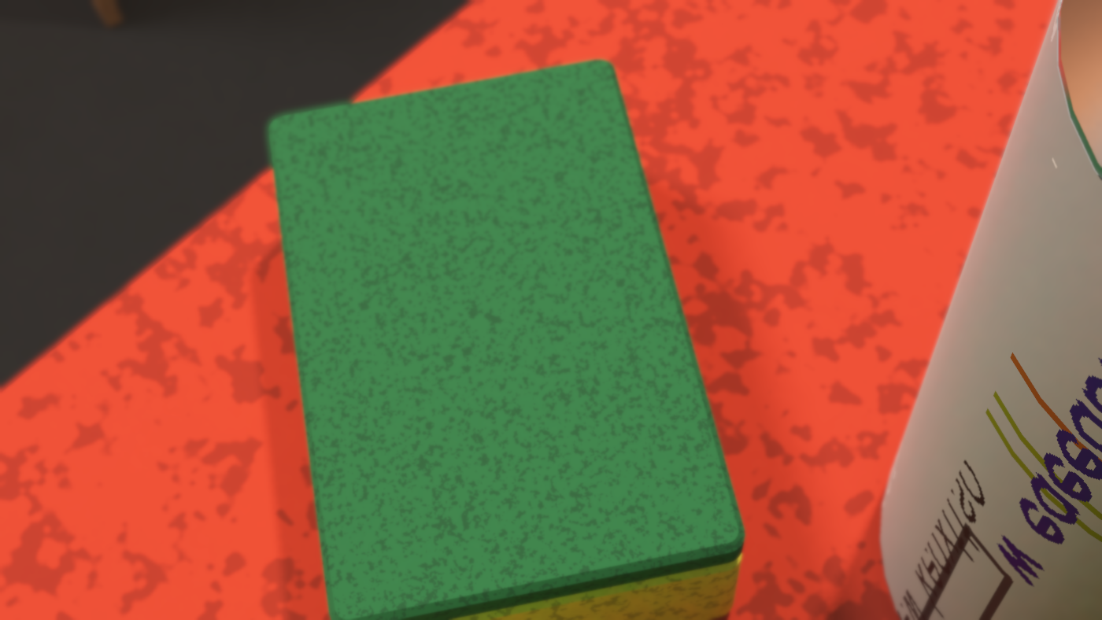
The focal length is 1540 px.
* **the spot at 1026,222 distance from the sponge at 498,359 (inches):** 3.7
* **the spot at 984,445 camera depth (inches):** 6.9
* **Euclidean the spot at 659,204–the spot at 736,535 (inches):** 3.2
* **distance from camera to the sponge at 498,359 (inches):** 8.9
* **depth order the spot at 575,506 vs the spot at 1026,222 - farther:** spot at 575,506
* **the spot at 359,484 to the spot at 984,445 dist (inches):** 3.4
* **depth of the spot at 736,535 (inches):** 8.3
